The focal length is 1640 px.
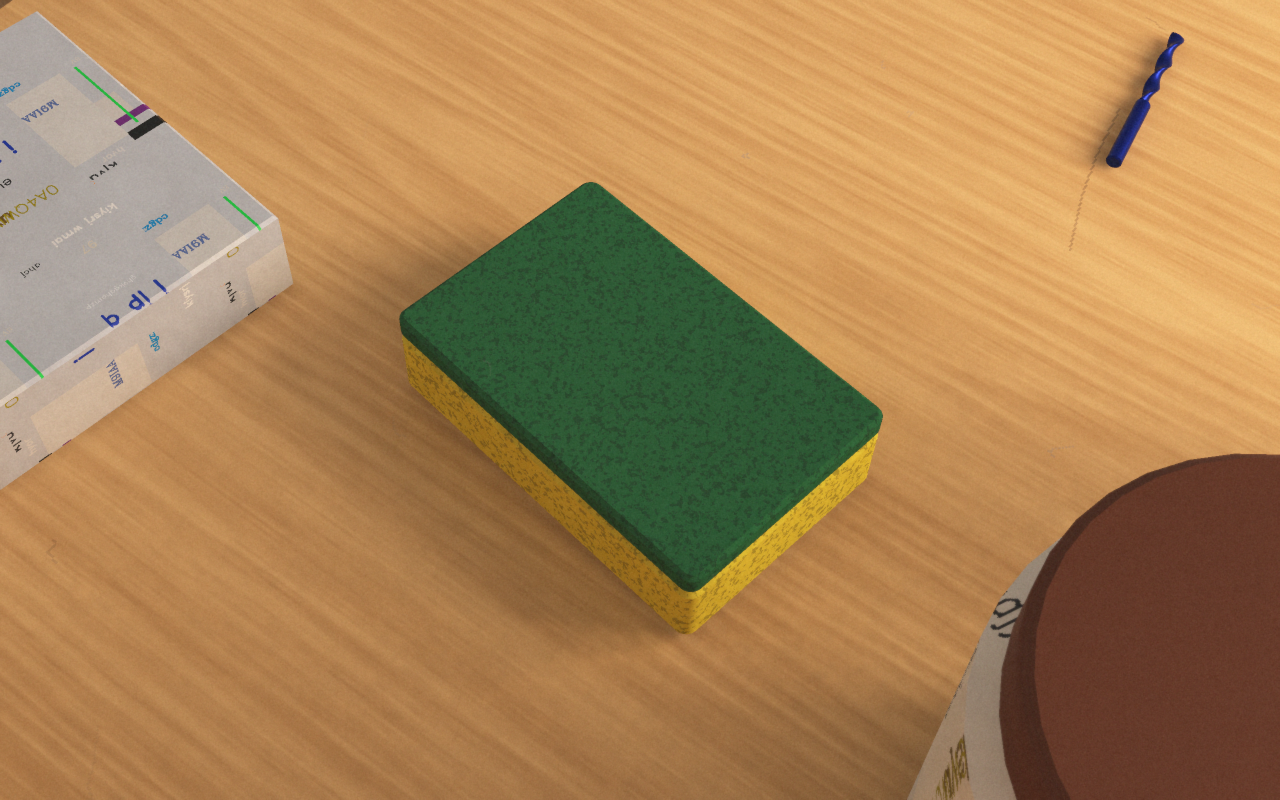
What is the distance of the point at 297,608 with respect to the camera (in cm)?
33.9

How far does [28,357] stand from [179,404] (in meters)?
0.04

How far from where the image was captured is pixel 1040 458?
365mm

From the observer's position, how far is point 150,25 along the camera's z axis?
0.43 meters

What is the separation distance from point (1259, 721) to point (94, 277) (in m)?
0.25

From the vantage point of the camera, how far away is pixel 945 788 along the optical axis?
0.811 feet

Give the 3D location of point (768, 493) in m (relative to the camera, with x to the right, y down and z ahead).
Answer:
(0.026, 0.019, 0.328)

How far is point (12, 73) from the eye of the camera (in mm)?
388

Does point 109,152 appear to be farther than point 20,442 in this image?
Yes

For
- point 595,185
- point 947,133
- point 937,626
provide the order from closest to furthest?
point 937,626, point 595,185, point 947,133

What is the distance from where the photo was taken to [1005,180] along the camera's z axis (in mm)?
411

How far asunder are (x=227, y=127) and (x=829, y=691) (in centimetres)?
20.8

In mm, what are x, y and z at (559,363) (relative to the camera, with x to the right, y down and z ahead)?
(-17, -8, 344)

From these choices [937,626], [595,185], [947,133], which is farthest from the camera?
[947,133]

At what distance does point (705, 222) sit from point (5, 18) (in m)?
0.20

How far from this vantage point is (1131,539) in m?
0.23

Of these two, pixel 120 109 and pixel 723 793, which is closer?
pixel 723 793

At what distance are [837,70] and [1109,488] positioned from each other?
0.14m

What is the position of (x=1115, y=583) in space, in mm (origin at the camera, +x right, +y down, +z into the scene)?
(66, 25, 227)

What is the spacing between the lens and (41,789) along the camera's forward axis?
316 millimetres

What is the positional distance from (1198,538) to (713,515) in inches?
4.46

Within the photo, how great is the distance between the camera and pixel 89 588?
0.34 meters
